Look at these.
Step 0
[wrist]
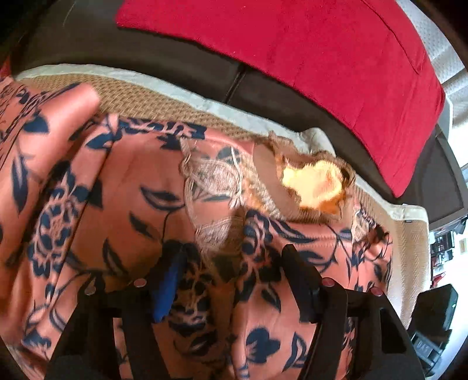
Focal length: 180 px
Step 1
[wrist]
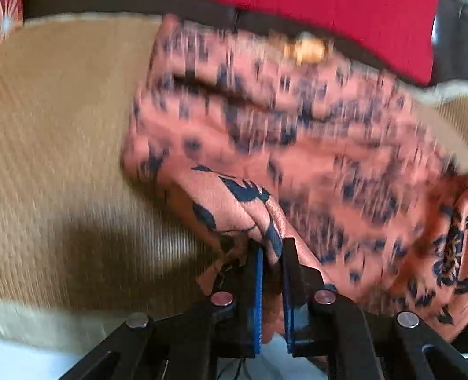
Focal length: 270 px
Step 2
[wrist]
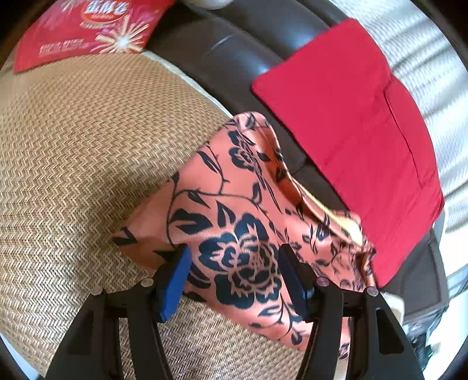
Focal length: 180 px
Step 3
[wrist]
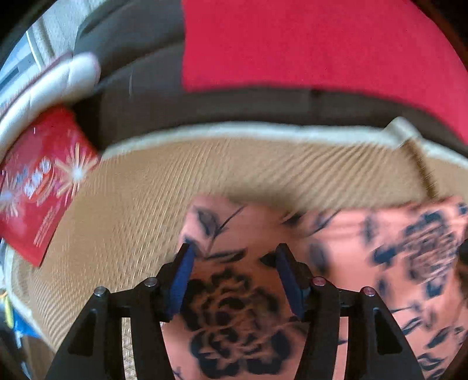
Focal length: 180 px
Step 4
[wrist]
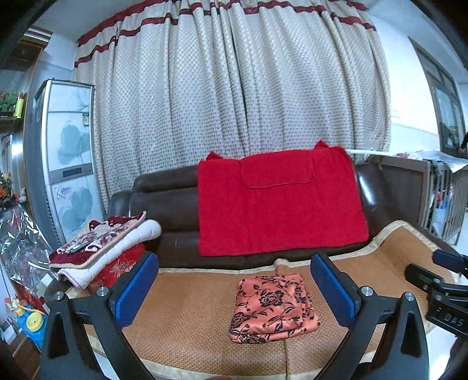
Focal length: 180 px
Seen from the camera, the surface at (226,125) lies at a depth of 108.5cm.
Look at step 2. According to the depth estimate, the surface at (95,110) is 12.7cm from the camera.
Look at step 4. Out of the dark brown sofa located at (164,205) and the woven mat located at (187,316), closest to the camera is the woven mat.
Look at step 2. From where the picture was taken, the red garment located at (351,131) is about 36.0cm away.
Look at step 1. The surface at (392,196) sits 25.9cm from the camera.
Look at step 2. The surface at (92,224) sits 9.7cm from the camera.
